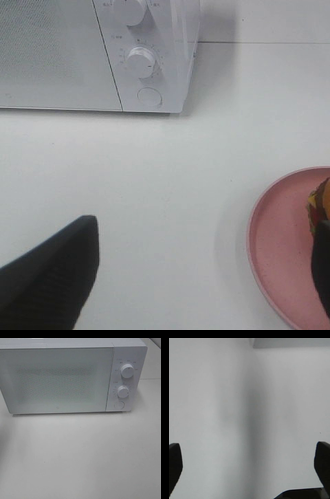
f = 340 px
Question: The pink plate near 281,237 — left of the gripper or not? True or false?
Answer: false

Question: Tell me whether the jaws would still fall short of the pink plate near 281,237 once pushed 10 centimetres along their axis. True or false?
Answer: true

